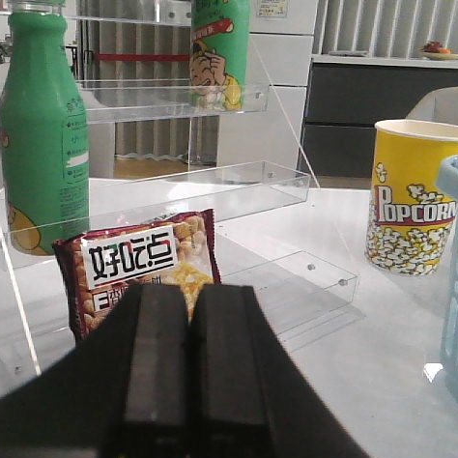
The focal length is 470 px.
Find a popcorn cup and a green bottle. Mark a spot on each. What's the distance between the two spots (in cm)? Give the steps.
Popcorn cup: at (411, 214), depth ≈ 55.9 cm
Green bottle: at (42, 111), depth ≈ 34.0 cm
Difference in the image plane ≈ 37.2 cm
Depth difference = 55.9 - 34.0 = 21.9 cm
Distance = √(difference in the image plane² + depth difference²) = √(37.2² + 21.9²) = 43.2 cm
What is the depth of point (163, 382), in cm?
7.7
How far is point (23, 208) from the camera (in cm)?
36.3
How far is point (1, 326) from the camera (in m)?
0.457
